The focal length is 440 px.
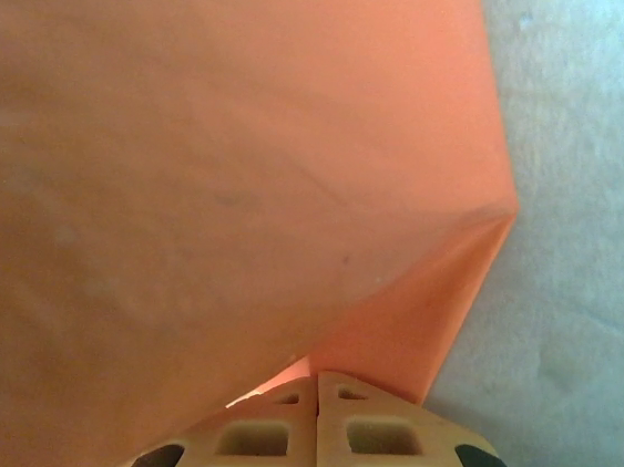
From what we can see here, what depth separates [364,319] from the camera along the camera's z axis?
8.4 centimetres

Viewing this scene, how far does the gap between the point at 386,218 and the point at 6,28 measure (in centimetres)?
9.8

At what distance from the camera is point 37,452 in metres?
0.108

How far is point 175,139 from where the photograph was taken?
9.2 cm

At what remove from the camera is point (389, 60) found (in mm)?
76

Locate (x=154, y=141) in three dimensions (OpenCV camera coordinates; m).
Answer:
(-0.034, -0.020, 0.094)

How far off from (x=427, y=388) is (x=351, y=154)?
0.045m

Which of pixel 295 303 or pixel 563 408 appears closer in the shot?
pixel 563 408

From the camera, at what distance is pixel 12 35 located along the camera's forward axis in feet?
0.332

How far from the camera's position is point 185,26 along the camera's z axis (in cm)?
8.9

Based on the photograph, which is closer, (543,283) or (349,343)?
(543,283)

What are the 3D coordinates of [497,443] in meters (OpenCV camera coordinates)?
(0.031, 0.035, 0.071)

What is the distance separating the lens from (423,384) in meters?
0.078

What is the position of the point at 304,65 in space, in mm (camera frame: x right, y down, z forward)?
(-1, -31, 82)

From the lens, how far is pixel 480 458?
0.060m

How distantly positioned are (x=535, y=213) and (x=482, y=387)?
0.030m

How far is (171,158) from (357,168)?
4.0cm

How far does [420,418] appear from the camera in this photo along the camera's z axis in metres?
0.071

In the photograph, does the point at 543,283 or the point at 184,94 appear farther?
the point at 184,94

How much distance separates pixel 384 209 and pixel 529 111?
0.028m
